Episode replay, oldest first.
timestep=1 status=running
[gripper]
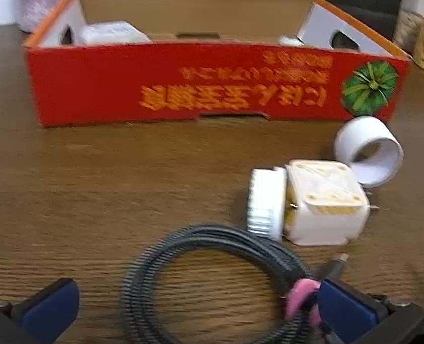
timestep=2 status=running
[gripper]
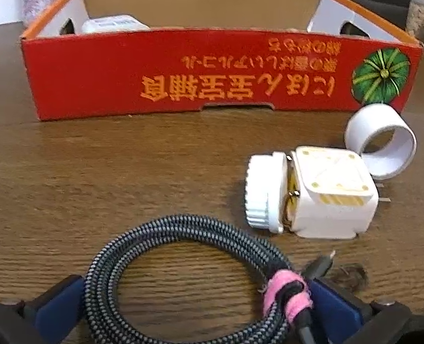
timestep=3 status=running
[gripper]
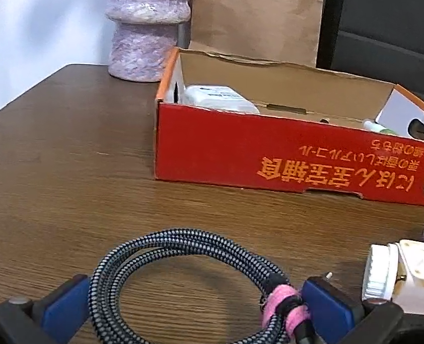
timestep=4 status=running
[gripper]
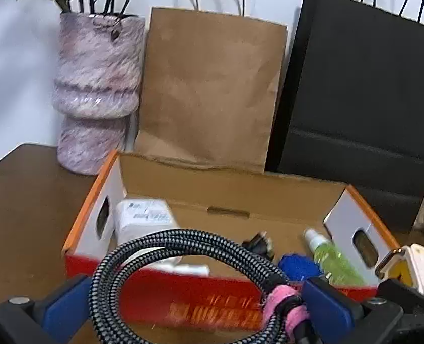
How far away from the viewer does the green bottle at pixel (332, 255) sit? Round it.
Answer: 42cm
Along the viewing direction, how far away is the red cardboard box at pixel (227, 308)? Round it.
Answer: 30cm
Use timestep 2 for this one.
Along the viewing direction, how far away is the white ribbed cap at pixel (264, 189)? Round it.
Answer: 18cm
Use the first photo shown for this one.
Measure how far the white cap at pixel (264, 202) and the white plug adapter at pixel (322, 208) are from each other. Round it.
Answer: 3cm
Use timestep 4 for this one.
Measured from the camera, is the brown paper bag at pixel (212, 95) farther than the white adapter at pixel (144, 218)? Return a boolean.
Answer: true
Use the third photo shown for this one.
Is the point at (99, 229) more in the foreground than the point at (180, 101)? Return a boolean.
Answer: true
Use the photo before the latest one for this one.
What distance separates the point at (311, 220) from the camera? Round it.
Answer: 30cm
